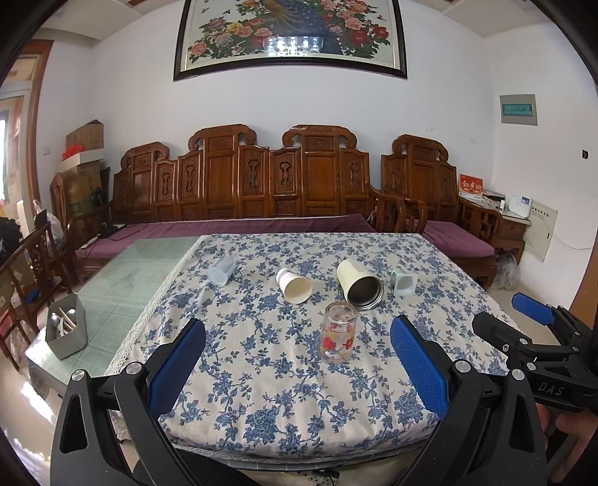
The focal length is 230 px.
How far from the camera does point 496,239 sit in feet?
3.708

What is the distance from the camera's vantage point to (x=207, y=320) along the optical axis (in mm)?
480

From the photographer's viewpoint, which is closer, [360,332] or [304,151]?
[360,332]

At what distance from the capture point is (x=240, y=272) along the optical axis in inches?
26.46

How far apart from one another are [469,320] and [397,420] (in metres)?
0.346

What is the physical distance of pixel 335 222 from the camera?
142.4cm

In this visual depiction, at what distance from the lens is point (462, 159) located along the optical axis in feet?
4.839

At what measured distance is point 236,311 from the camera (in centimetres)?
50.9

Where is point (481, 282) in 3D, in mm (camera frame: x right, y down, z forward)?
(1229, 192, 1179)

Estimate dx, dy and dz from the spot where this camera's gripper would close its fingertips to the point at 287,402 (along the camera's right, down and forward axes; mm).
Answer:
(-17, 199, 179)

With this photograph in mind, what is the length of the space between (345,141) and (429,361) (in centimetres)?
167.5

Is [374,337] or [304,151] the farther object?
[304,151]

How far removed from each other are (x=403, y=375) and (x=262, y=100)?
172.9 cm

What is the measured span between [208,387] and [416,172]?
1.795 m

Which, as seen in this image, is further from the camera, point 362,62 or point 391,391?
point 362,62

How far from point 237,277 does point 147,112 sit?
5.773 feet

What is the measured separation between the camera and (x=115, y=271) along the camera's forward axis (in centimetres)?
65.5

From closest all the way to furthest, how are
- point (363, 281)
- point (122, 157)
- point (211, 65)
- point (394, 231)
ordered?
point (363, 281) → point (394, 231) → point (211, 65) → point (122, 157)

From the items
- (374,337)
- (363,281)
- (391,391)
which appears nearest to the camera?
(391,391)

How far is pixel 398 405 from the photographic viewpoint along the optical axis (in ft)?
0.939

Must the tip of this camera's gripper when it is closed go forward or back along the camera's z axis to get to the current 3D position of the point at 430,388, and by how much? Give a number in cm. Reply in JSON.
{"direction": "back", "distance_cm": 6.3}

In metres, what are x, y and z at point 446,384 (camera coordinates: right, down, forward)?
(0.053, 0.047, 0.060)

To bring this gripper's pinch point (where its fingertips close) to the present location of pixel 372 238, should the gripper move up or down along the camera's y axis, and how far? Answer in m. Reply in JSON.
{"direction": "up", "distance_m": 0.098}

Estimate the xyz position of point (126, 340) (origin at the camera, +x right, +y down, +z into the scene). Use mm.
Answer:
(-385, 195, 383)

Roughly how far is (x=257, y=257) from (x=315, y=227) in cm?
64.5

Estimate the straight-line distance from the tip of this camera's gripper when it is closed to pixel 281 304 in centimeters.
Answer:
41.9

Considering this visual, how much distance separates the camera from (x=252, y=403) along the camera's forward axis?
302 millimetres
